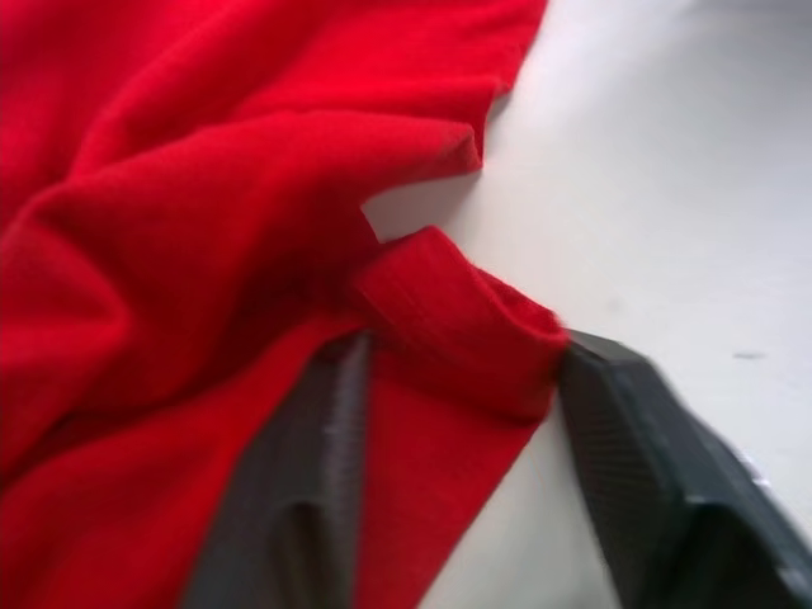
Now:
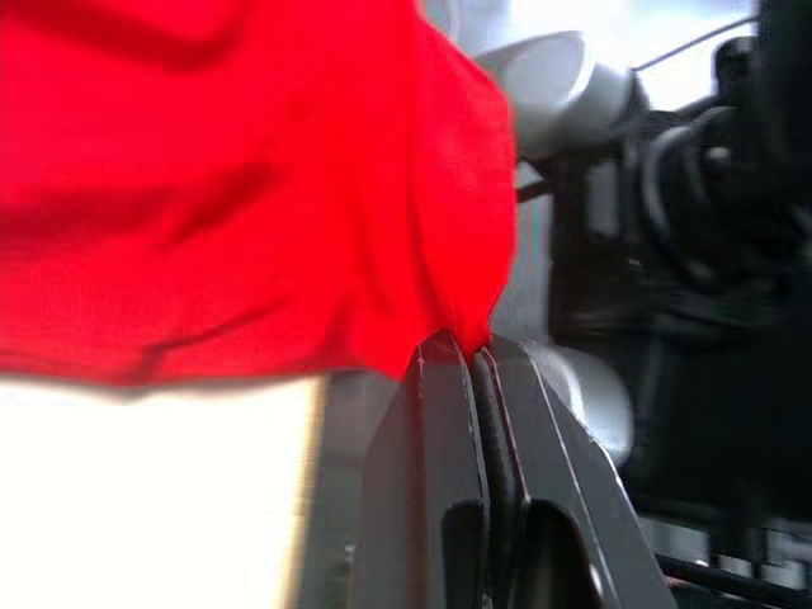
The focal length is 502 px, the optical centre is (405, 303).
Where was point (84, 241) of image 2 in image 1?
out of view
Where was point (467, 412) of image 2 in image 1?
on the gripper
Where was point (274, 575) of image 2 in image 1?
out of view
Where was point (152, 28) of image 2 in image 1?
out of view
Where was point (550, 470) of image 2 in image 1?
on the gripper
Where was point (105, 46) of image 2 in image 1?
out of view
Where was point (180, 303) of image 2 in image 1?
out of view
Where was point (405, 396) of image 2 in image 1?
on the gripper
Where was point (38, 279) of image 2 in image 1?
out of view
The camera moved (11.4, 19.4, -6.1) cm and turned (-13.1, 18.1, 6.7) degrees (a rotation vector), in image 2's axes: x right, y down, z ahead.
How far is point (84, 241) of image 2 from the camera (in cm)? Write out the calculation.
Match in image 1: out of view, so can't triangulate
Depth ≈ 12.7 cm
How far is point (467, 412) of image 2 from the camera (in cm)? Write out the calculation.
Match in image 1: it moves with the camera, so can't triangulate
Depth ≈ 6.7 cm
